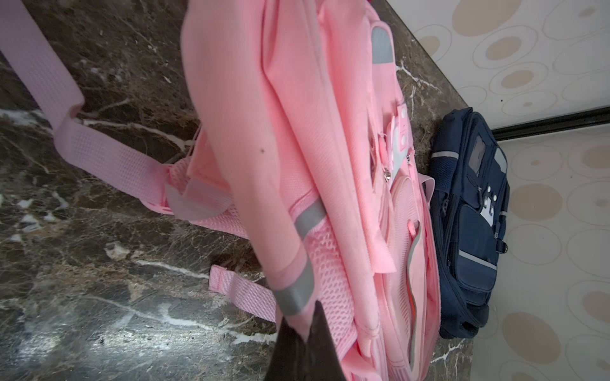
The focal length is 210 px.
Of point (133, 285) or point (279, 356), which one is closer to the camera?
point (279, 356)

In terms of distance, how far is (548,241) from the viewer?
1.859 feet

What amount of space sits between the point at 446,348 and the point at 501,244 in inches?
12.06

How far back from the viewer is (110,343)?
177 mm

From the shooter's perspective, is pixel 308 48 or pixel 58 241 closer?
pixel 308 48

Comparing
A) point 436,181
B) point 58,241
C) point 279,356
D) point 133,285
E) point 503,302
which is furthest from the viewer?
point 503,302

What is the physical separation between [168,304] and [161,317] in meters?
0.012

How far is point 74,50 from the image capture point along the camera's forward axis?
168 mm

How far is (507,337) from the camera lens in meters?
0.578

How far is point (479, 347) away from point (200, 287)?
80.8 centimetres

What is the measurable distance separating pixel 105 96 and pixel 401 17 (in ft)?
1.652

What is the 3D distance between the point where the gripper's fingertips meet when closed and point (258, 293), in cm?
15.7

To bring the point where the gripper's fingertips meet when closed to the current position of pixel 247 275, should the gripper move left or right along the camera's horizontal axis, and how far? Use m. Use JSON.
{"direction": "left", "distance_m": 0.063}

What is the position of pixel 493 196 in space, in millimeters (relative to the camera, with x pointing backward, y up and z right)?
(-562, -16, 504)

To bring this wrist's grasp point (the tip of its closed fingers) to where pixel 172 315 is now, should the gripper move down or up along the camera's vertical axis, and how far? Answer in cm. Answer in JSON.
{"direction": "down", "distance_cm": 6.0}

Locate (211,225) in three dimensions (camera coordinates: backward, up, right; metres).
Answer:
(-0.197, -0.031, -0.085)

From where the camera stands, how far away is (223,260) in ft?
0.742

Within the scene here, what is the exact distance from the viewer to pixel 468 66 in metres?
0.505

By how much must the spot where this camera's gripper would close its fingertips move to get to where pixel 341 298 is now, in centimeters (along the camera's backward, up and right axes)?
(-1.6, -0.3, 2.0)

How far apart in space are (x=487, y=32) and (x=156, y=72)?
59.4cm

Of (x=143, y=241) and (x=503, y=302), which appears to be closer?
(x=143, y=241)

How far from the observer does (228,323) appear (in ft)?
0.748

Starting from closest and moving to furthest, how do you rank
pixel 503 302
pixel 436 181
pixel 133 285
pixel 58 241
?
pixel 58 241 → pixel 133 285 → pixel 436 181 → pixel 503 302

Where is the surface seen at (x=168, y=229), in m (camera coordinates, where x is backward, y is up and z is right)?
(-0.200, -0.034, -0.127)

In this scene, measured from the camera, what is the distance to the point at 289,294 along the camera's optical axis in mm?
73

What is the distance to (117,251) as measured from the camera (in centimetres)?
18.0

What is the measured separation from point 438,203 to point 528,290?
0.432 metres
